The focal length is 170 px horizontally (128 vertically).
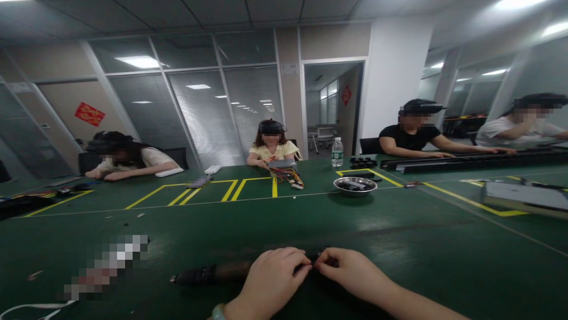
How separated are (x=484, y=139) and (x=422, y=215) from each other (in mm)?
1947

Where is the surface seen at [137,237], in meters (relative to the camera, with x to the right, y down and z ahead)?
(-0.421, 0.296, 0.454)

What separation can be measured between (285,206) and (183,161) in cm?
150.3

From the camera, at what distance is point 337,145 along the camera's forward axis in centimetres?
102.0

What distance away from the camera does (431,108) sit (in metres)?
1.172

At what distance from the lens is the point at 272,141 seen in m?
1.367

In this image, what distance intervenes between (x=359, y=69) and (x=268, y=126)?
2.425 metres

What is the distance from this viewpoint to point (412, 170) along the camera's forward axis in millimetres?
854

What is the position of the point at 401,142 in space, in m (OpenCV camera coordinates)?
(1.001, -0.195, 1.436)

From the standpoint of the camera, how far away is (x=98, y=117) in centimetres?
318.0

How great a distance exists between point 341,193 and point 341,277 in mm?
442

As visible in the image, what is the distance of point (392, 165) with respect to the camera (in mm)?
912

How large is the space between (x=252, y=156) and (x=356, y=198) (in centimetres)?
95.3

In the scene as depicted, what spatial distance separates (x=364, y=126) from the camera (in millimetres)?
2998

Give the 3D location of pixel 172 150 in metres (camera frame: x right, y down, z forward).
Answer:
(-1.078, -0.120, 1.623)

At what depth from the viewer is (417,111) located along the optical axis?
3.906 feet

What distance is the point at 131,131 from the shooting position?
9.930ft
